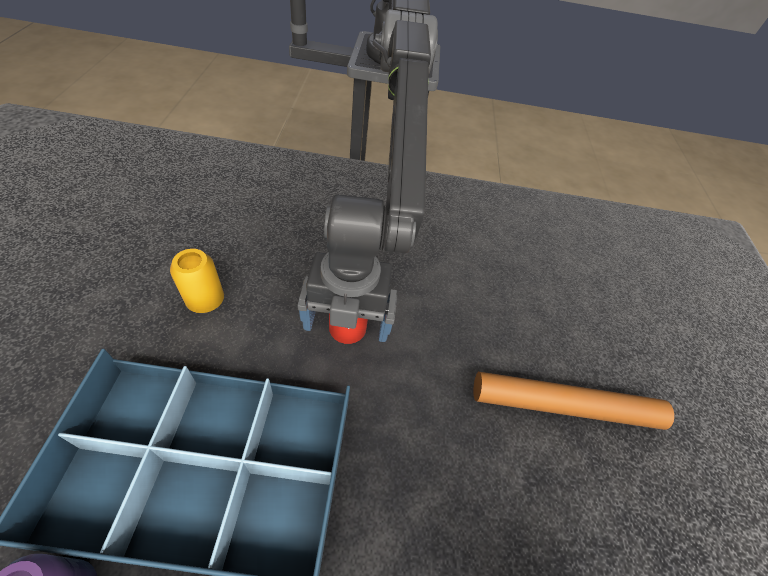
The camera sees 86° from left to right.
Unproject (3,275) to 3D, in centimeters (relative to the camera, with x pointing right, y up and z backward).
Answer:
(-55.9, 1.8, -60.1)

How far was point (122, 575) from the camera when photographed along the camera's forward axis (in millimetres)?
410

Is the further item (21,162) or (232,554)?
(21,162)

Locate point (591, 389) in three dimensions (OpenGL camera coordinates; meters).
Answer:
(0.283, -0.138, -0.557)

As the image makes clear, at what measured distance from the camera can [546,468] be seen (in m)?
0.520

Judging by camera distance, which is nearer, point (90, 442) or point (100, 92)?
point (90, 442)

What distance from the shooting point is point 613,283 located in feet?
2.389

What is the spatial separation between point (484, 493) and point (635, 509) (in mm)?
189

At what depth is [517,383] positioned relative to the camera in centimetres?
54.4

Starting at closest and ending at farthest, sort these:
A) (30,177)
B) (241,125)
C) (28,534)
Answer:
(28,534)
(30,177)
(241,125)

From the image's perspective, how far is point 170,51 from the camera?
259.7 cm

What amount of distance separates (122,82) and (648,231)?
273.0 cm

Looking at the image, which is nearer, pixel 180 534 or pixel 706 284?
pixel 180 534

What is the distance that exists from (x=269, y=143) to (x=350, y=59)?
141.6cm

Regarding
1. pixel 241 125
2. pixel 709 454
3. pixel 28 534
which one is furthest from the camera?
pixel 241 125

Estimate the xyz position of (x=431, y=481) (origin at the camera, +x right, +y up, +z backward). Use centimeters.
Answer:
(5.8, -23.5, -49.5)

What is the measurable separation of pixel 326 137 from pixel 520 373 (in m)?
1.951

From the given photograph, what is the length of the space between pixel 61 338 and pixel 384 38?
1.941 ft

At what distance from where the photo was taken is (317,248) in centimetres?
70.0

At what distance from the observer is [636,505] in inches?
19.89

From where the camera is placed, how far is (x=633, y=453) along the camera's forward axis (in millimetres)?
545

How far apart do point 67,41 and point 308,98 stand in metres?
1.560

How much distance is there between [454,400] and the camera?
56.1 centimetres
